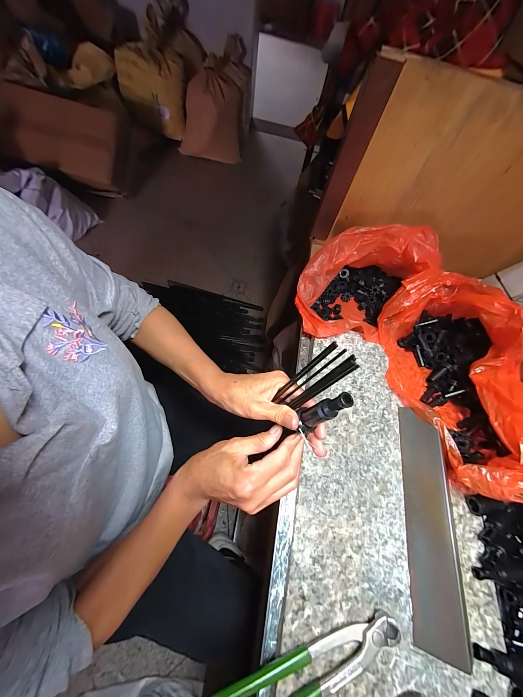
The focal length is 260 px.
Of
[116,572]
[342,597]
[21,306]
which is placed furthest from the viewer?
[342,597]

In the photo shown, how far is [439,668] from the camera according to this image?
27.6 centimetres

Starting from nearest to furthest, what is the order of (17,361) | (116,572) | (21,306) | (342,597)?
(17,361) → (21,306) → (116,572) → (342,597)

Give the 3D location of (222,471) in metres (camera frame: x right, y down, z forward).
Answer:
(-0.037, 0.117, 0.244)

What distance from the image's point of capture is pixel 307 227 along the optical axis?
39.89 inches

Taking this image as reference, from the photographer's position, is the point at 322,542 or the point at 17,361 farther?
the point at 322,542

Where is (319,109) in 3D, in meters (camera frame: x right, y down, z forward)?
(0.158, -0.654, 0.701)

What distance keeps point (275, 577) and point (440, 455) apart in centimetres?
26.2

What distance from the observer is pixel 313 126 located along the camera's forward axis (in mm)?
742

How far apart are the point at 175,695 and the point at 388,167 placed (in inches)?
53.41

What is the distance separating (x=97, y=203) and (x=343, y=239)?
160.8 centimetres

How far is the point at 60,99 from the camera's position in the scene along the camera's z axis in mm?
1216

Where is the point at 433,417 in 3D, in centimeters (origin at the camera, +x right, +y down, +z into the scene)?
(24.8, 10.0, 37.0)

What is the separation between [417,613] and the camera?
0.960 ft

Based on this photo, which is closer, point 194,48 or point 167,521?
point 167,521

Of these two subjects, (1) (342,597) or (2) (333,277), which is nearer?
(1) (342,597)

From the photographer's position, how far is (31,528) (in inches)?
7.29

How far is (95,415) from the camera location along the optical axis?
0.790ft

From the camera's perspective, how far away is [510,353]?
0.348 m

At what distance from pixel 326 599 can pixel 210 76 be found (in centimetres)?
224.7

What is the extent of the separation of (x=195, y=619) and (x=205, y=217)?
2295mm

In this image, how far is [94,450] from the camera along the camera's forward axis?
0.241 m

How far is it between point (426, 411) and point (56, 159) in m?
1.925
